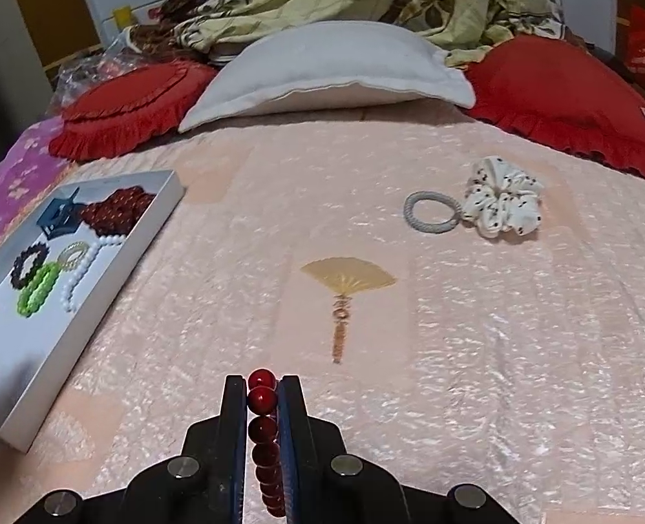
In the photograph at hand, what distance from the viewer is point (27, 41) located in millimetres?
1128

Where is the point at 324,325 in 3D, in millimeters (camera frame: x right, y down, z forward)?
(2, 46, 286)

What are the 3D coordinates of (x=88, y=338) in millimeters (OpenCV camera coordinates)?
(-195, 63, 289)

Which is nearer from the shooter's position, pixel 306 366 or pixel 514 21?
pixel 306 366

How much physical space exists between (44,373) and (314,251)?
24.5cm

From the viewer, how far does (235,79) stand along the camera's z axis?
0.552m

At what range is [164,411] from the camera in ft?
0.788

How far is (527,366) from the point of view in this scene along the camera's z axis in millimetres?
242

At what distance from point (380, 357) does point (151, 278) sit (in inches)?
8.54

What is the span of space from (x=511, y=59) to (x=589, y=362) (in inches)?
19.72

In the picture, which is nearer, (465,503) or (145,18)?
(465,503)

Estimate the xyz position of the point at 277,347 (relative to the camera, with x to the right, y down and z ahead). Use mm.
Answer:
(-31, 60, 275)

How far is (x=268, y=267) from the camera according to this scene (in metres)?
0.337

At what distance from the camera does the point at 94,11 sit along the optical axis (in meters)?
1.062

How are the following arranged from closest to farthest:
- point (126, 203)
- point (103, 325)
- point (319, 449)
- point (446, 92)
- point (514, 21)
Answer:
1. point (319, 449)
2. point (103, 325)
3. point (126, 203)
4. point (446, 92)
5. point (514, 21)

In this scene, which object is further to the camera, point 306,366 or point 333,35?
point 333,35

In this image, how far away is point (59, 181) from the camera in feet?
1.832

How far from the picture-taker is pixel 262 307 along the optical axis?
1.000 feet

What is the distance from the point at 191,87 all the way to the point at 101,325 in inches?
17.99

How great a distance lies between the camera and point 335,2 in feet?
2.664

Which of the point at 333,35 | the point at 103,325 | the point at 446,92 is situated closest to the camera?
the point at 103,325

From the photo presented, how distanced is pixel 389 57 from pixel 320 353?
41.5 cm

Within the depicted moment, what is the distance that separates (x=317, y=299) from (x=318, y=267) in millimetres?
36
